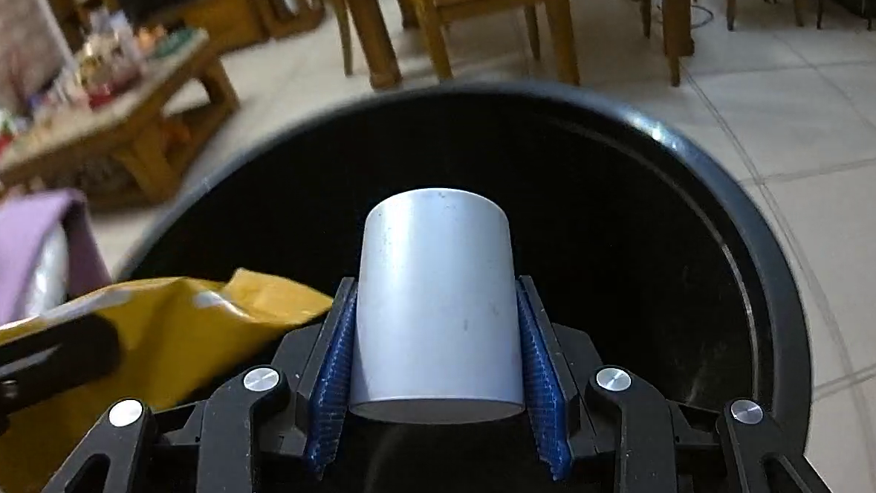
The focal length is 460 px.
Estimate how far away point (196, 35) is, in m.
2.013
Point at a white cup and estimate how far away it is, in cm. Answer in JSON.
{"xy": [437, 349], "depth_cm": 8.6}
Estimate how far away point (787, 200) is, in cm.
100.9
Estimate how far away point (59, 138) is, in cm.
156.4
